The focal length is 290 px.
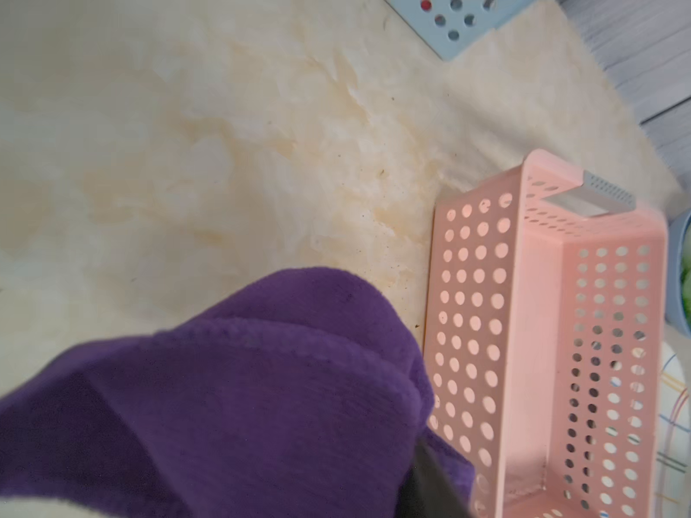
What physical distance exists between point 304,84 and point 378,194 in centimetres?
8.6

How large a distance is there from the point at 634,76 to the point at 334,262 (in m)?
0.468

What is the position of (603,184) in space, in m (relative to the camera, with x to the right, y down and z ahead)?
(0.179, -0.048, 0.207)

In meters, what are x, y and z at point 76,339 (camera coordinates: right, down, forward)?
(-0.132, 0.037, 0.138)

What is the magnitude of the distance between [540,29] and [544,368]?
1.123 ft

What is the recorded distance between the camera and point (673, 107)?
0.402 metres

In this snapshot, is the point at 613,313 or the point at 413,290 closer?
the point at 413,290

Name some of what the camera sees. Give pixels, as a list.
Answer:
- cloth (232,394)

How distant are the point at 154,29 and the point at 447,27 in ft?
0.638

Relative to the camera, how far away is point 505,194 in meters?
0.186

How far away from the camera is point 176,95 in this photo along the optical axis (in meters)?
0.162

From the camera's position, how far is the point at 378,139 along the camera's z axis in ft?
0.729

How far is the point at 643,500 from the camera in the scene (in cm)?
24.5

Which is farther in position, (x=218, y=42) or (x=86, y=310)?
(x=218, y=42)

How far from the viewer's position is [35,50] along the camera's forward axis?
0.135 meters

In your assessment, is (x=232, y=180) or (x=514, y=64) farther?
(x=514, y=64)

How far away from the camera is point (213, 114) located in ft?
0.558

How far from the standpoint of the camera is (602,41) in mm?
357
